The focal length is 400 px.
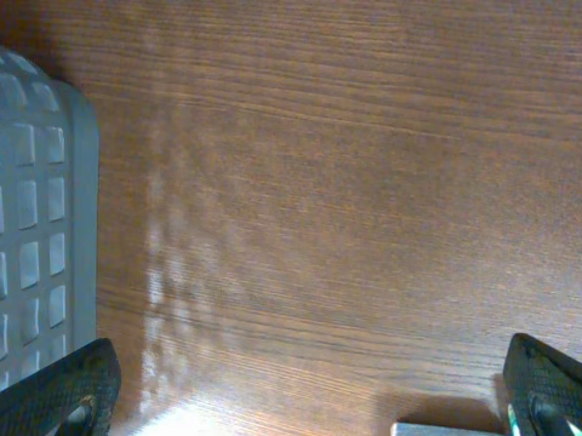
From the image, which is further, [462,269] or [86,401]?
[462,269]

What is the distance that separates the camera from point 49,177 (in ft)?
0.806

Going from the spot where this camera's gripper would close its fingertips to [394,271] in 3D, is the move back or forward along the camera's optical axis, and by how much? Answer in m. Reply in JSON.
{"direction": "forward", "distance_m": 0.160}

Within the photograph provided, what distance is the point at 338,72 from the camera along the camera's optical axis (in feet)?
0.803

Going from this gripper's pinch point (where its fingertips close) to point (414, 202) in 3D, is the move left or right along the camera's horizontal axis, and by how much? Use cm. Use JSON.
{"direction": "right", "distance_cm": 7.3}

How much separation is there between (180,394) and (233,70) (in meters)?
0.252

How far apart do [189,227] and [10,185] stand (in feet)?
0.358

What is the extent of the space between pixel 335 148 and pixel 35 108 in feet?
0.577

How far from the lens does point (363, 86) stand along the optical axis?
24.2 cm

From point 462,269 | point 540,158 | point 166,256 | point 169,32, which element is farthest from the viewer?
point 166,256

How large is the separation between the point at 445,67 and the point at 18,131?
242mm

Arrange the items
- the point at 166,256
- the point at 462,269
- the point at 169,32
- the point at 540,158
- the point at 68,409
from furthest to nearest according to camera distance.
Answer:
1. the point at 166,256
2. the point at 169,32
3. the point at 462,269
4. the point at 540,158
5. the point at 68,409

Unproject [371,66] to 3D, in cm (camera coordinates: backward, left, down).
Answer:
(-23.8, -5.0, -9.3)

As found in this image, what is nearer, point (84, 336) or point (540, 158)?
point (540, 158)

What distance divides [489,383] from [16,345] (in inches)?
11.51

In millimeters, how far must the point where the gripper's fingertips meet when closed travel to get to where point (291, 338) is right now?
197

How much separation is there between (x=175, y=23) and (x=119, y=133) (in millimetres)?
88

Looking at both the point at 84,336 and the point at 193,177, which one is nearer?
the point at 193,177

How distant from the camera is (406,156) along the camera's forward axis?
0.241m

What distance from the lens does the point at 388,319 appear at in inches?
10.31

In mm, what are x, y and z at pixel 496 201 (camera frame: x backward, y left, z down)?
(-230, -125, -10)

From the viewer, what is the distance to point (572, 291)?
0.226m

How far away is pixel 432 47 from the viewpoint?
0.744 feet

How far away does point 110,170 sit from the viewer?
0.303 metres

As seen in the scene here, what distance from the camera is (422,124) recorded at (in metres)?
0.235

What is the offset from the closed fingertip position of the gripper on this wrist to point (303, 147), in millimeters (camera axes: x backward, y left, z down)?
(-164, -4, -80)

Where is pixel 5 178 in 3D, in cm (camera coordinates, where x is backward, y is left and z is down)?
(-21.5, 15.0, -2.1)
